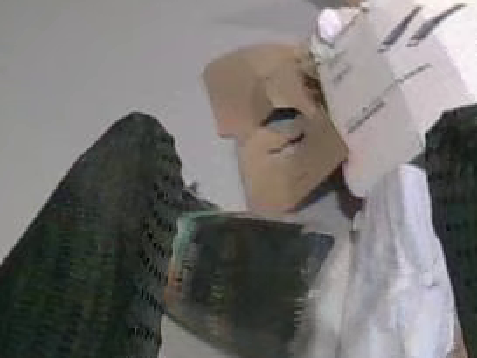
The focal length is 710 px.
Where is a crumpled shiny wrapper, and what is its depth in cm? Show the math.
Position in the image: (241, 283)
Opposite edges: (223, 349), (260, 218)
Size in the image = sqrt((260 - 223)^2 + (349 - 218)^2) = 136 px
True size: about 4.5 cm
Distance from the camera = focal length * true size / size in the image = 710 * 4.5 / 136 = 23.5 cm
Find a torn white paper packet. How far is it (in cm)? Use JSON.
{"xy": [395, 308], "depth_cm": 22.5}
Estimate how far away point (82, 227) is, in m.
0.07
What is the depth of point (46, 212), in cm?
7.5
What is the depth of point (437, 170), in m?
0.10
